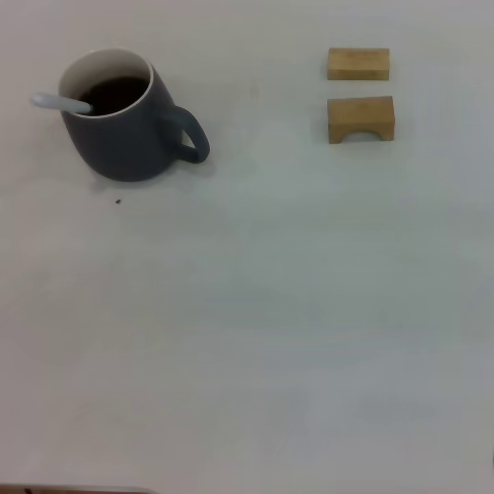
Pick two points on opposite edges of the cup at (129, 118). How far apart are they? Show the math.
Real span ≈ 9.3 cm
Endpoints: (83, 157), (165, 89)
Apparent span = √((165 - 83)² + (157 - 89)²) = 107 px
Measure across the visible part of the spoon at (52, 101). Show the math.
Real span ≈ 4.7 cm
Endpoints: (31, 98), (91, 108)
Apparent span = √((91 - 31)² + (108 - 98)²) = 61 px
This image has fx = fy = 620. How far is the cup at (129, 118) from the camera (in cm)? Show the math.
Distance from the camera = focal length · real span / apparent span = 620 · 9.3 / 107 = 53.9 cm
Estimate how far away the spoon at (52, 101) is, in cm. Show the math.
Distance from the camera = focal length · real span / apparent span = 620 · 4.7 / 61 = 47.8 cm
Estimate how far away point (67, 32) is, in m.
0.666
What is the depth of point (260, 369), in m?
0.481
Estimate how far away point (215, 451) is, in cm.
45.3
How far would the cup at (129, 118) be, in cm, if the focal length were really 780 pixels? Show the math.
Distance from the camera = focal length · real span / apparent span = 780 · 9.3 / 107 = 67.8 cm
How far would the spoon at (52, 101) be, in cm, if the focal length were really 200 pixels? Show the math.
Distance from the camera = focal length · real span / apparent span = 200 · 4.7 / 61 = 15.4 cm
